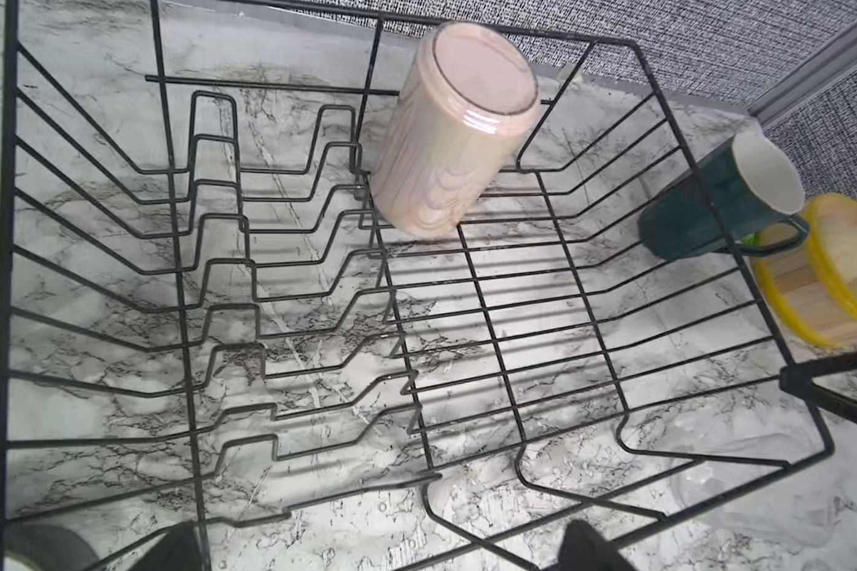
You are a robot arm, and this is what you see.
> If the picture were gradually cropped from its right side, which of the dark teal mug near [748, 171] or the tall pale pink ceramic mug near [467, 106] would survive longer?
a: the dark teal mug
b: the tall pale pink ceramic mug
b
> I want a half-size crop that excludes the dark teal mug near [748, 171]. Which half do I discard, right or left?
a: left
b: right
b
